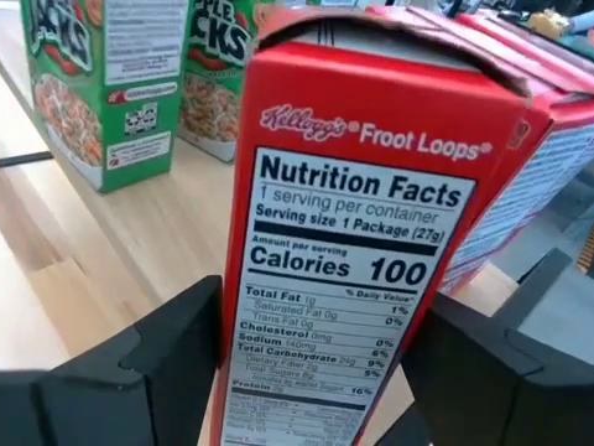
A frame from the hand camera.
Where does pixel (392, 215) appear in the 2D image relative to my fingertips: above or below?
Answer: above
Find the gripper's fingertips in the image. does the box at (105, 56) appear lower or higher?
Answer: higher
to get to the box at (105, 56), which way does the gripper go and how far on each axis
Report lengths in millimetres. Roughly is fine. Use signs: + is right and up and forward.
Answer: -76, +63, +75
